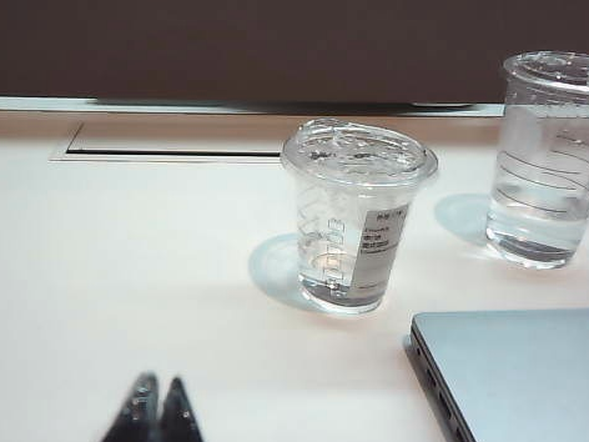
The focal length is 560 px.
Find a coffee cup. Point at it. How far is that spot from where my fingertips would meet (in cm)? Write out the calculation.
Where the fingertips would meet: at (162, 398), depth ~ 9.5 cm
Coffee cup: at (358, 214), depth ~ 33.9 cm
Forward = object depth - fingertip depth = 33.9 - 9.5 = 24.4 cm
Right of the fingertips ~ 9.4 cm
Down from the fingertips ~ -1.2 cm
Distance = sqrt(forward**2 + right**2 + down**2) = sqrt(24.4**2 + 9.4**2 + (-1.2)**2) = 26.2 cm
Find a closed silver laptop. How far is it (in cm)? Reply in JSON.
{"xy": [525, 376], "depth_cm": 30.3}
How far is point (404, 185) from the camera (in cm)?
32.7
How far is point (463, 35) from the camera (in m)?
0.684
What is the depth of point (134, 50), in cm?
70.1
